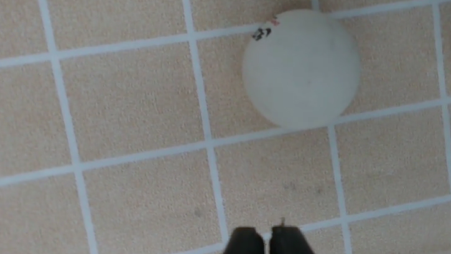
From this photo, how wide is the smooth round white ball at <301, 61> in m? Tell me briefly. -> roughly 0.038 m
Range to the smooth round white ball at <301, 61> in m? Answer in a sentence. -> Its depth is about 0.171 m.
